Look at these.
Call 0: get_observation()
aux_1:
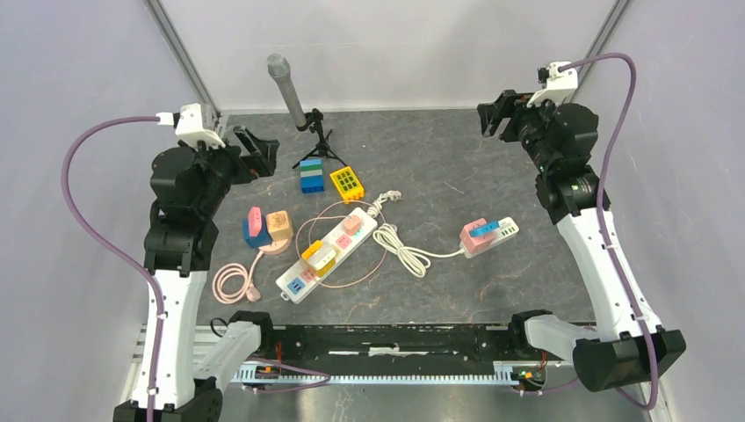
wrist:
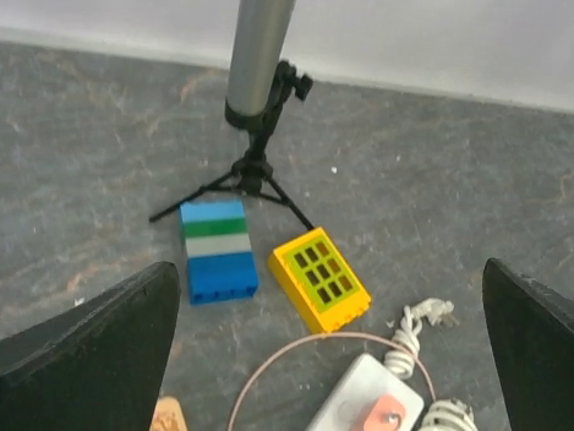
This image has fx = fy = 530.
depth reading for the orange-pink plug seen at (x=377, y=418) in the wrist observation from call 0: 17.6 inches
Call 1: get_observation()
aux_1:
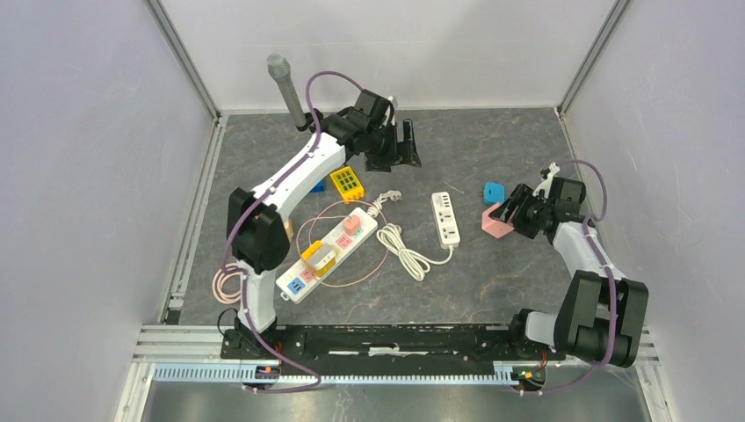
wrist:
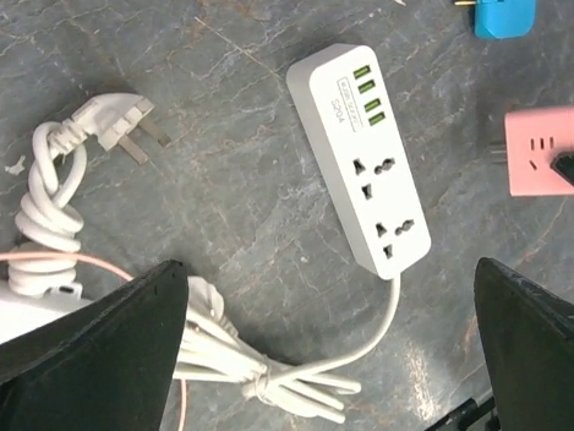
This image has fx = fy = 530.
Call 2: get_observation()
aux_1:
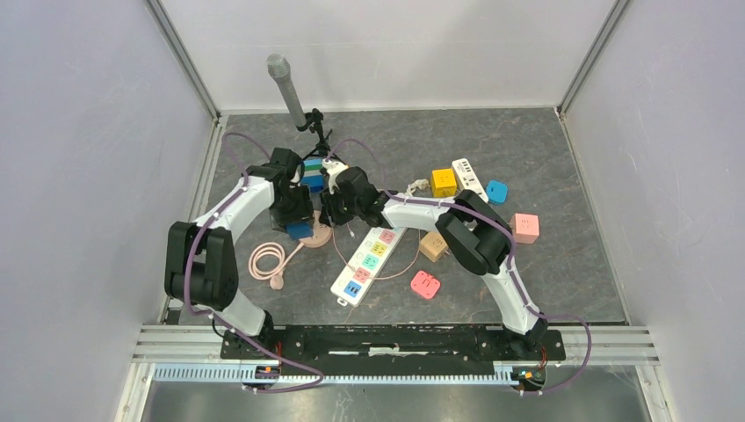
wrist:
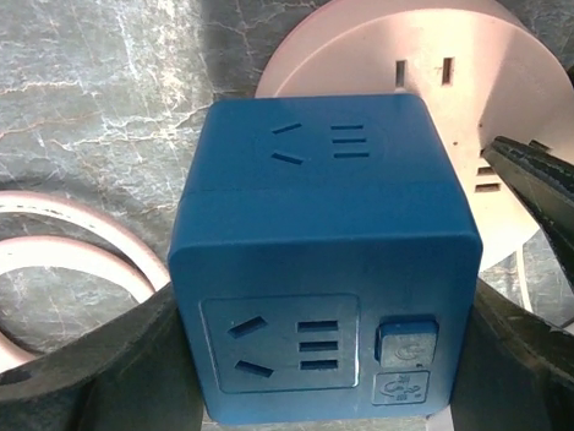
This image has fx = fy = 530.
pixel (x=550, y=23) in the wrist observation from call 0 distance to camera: 27.9 inches
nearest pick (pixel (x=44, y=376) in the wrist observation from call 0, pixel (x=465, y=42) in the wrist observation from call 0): pixel (x=44, y=376) in the wrist observation from call 0
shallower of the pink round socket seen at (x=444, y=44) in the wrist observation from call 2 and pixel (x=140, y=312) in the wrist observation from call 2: pixel (x=140, y=312) in the wrist observation from call 2
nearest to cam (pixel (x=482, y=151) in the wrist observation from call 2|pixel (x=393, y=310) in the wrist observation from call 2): pixel (x=393, y=310) in the wrist observation from call 2
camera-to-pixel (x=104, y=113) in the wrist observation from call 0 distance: 24.4 inches
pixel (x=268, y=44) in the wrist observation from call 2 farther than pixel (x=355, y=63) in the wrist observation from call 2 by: 1.0 inches
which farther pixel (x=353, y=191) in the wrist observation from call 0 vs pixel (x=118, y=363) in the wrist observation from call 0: pixel (x=353, y=191) in the wrist observation from call 0
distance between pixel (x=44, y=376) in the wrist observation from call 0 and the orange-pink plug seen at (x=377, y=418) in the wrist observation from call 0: 16.1 inches
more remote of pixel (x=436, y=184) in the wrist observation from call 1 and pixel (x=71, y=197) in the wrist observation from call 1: pixel (x=436, y=184) in the wrist observation from call 1
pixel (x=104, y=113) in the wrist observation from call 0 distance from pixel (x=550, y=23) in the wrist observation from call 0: 23.8 inches
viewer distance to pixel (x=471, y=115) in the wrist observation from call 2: 5.7 inches
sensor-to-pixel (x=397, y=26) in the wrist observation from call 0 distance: 27.4 inches
